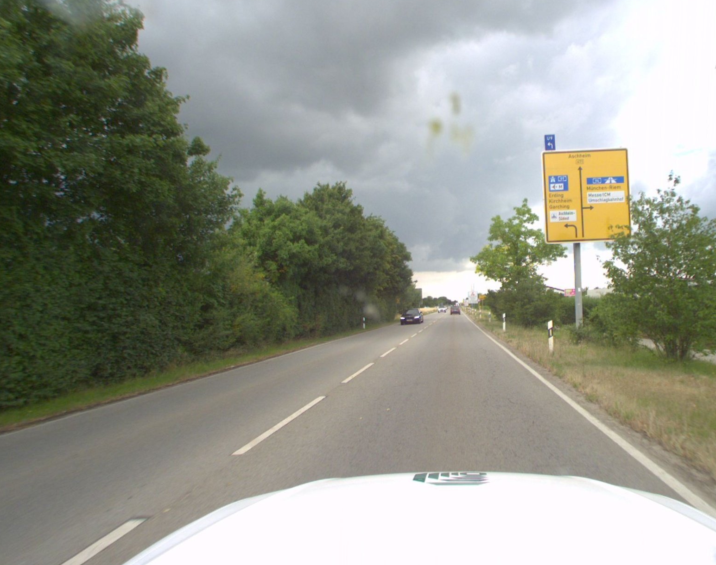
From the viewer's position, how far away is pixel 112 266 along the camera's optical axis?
37.0 ft

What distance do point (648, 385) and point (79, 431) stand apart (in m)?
8.70

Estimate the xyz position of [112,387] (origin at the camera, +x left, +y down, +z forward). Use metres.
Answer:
(5.44, 2.40, 11.51)

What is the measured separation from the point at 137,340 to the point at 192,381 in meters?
1.60

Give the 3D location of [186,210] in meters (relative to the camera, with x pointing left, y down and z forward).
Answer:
(4.40, -1.88, 13.25)

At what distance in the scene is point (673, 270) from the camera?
874cm

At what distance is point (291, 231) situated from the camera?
22.6 meters

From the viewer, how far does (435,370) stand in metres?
10.3

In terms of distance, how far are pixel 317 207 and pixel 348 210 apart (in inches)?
73.6

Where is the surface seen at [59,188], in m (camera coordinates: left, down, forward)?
(5.80, -1.83, 10.46)

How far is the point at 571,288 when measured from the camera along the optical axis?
35.5 m

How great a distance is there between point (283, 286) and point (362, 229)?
9.28 m

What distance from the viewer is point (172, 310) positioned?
13514 mm

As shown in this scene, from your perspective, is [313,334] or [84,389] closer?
[84,389]

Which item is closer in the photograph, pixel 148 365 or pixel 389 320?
pixel 148 365

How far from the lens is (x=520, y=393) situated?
7176 millimetres

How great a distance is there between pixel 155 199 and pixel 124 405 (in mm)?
4420

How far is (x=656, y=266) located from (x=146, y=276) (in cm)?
1212

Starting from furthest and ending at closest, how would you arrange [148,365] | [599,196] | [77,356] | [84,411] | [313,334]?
1. [313,334]
2. [599,196]
3. [148,365]
4. [77,356]
5. [84,411]

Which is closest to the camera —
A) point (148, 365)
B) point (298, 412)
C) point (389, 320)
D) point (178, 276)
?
point (298, 412)

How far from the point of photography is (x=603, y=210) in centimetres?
1606

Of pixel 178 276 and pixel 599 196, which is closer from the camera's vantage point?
pixel 178 276

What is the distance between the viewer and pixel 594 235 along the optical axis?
16.1 meters
